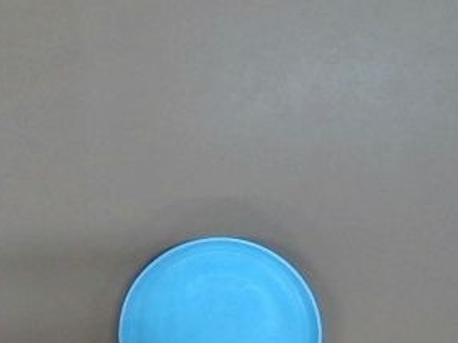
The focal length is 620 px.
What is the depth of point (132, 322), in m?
0.615
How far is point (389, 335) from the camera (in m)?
0.620
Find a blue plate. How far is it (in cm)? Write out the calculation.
Pixel: (220, 329)
Opposite edges: (120, 334), (321, 334)
Apparent size = 321 - 120 = 201 px
True size ≈ 19.5 cm
Distance = focal length × true size / apparent size = 620 × 19.5 / 201 = 60.1 cm
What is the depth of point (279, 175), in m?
0.600
